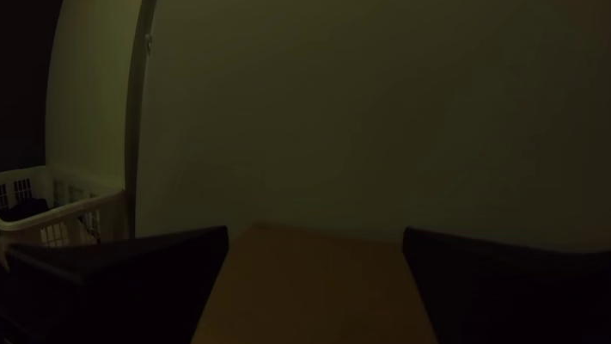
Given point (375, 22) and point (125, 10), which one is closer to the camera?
point (375, 22)

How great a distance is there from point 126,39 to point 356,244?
759mm

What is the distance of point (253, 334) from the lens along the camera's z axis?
0.271 metres

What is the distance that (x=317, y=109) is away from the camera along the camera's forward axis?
56.3 cm

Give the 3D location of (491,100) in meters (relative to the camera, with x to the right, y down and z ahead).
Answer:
(0.363, -0.137, 0.485)

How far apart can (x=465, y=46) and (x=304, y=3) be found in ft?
1.090

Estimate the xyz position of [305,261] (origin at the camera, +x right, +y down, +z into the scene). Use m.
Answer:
(-0.001, 0.139, 0.445)

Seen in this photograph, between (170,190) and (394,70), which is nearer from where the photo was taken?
(394,70)

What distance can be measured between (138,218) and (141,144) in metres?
0.203

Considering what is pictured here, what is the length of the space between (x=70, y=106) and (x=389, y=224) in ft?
3.235

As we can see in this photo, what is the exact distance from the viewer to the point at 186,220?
67.1cm

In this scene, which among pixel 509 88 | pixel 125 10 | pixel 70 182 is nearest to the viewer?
pixel 509 88

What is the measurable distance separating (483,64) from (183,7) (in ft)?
2.222

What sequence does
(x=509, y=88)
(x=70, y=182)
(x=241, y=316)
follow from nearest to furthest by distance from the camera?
1. (x=241, y=316)
2. (x=509, y=88)
3. (x=70, y=182)

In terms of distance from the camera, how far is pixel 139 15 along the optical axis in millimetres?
615

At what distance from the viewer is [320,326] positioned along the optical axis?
11.60 inches

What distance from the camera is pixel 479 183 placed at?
0.518m

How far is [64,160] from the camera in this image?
2.507ft

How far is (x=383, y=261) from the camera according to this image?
0.458 meters

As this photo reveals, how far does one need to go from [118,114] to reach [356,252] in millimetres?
685

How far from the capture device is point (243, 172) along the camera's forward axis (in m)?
0.617

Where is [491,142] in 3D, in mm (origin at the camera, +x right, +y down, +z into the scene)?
(363, -55, 500)

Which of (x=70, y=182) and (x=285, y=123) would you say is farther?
(x=70, y=182)
